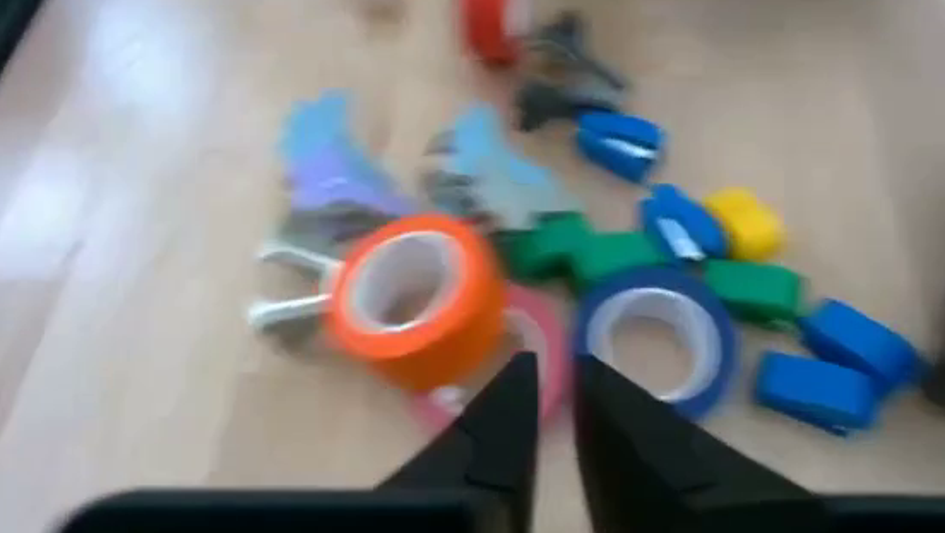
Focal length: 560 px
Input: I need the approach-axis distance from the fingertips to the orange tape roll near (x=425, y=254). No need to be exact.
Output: 10 centimeters
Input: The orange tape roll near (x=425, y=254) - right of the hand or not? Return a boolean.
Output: false
